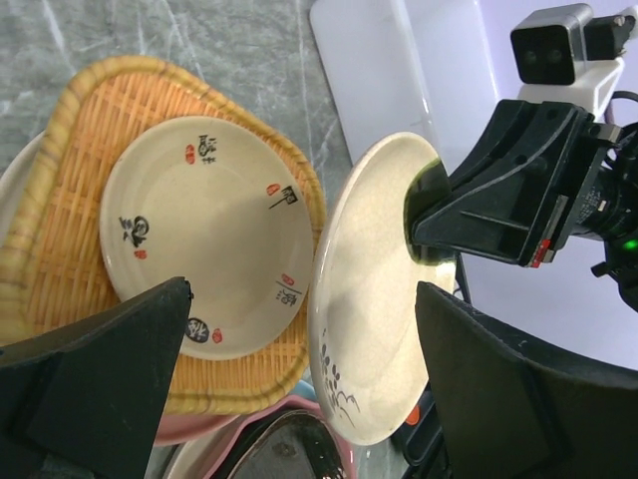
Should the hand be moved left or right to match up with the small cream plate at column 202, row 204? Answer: Left
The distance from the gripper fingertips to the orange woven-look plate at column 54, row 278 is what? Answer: ~4.7in
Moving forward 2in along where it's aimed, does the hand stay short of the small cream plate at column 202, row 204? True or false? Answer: True
